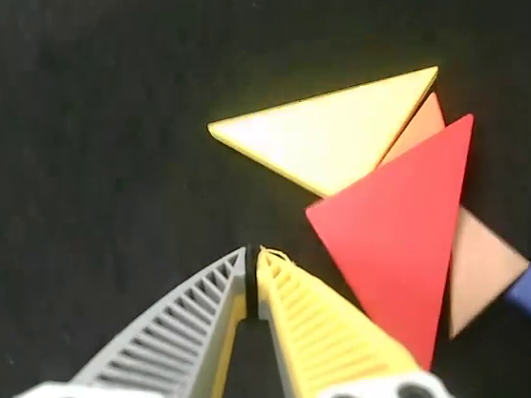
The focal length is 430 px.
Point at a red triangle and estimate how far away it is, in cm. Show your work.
Pixel: (386, 228)
Edges: (307, 216), (451, 242)
Span in pixels = √((451 − 307)² + (242 − 216)²) = 146 px
Real span ≈ 4.6 cm
Depth = focal length × real span / span in pixels = 430 × 4.6 / 146 = 13.5 cm
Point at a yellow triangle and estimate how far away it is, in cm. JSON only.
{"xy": [325, 140], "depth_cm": 16.9}
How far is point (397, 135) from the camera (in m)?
0.164
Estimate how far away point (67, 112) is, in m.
0.203
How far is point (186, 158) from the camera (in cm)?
18.2
